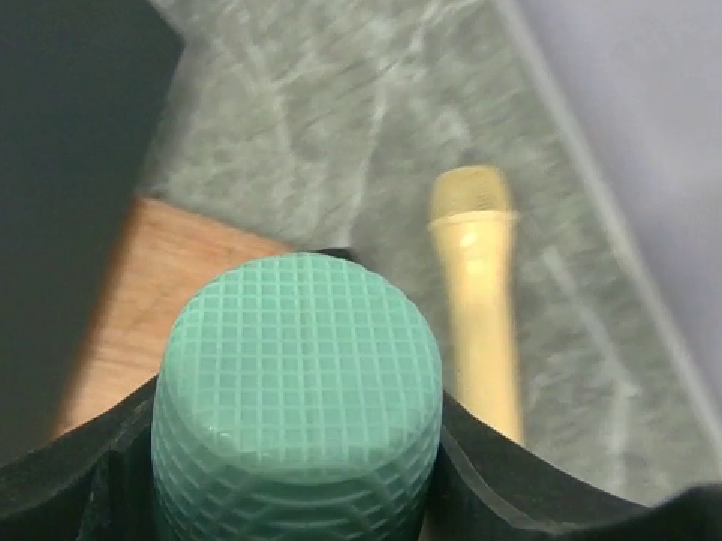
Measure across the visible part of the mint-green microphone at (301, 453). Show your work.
Physical size ≈ 3.8 cm
Endpoints: (153, 453), (435, 453)
Size in pixels = 435 − 153 = 282 px
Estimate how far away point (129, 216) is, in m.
0.382
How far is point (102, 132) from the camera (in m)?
0.340
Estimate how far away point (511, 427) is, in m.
0.355
